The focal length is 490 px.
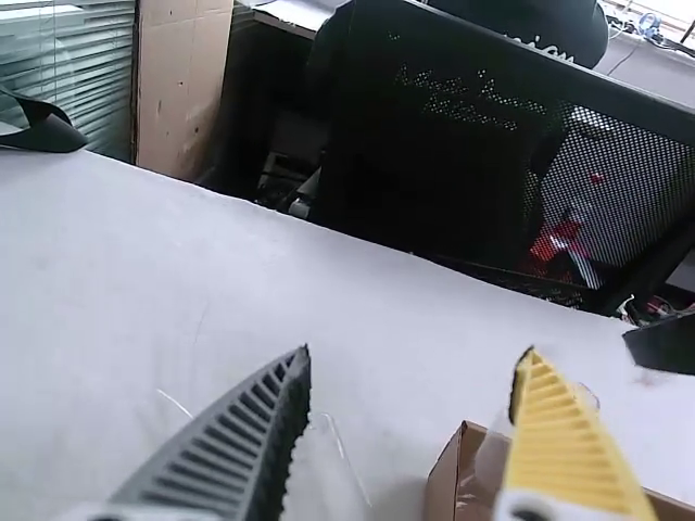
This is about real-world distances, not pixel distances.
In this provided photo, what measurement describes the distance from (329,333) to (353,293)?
0.065 meters

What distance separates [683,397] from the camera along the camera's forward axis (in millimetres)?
454

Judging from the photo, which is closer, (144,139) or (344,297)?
(344,297)

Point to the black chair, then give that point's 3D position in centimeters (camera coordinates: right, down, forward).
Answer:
[467, 162], at (15.0, -12.7, 62.0)

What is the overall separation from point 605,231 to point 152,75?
3.754ft

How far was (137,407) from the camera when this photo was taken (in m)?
0.291

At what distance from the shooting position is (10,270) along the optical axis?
355mm

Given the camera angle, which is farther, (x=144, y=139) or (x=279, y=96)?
(x=279, y=96)

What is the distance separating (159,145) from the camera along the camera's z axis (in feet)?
4.746

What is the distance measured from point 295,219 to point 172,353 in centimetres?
23.7

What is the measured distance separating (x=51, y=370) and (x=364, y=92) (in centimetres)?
44.2

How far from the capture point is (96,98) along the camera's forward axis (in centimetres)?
109.1

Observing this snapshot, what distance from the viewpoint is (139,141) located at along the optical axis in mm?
1323

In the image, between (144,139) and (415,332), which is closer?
(415,332)

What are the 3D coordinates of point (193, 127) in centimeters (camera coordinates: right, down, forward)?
(-51.7, -45.0, 163.8)

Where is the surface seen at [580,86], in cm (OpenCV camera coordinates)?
(25.2, -19.1, 53.4)

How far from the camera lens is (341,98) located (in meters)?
0.599

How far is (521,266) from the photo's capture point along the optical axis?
0.710 meters
